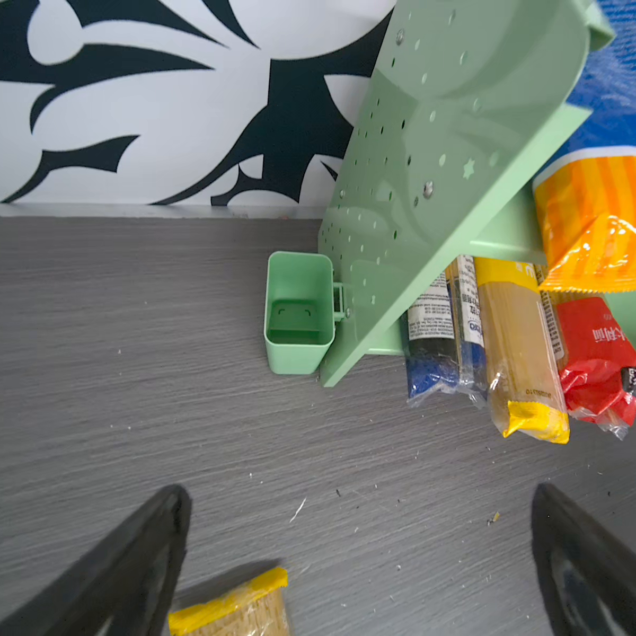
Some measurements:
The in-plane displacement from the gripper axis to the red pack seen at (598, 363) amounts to 21.7 cm right and 9.6 cm down.
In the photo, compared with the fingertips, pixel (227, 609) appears lower.
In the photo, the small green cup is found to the left of the gripper.
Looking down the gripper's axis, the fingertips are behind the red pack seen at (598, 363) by 19.4 cm.
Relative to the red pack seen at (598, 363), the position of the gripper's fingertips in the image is lower.
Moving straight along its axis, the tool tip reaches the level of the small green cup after 31.3 cm.
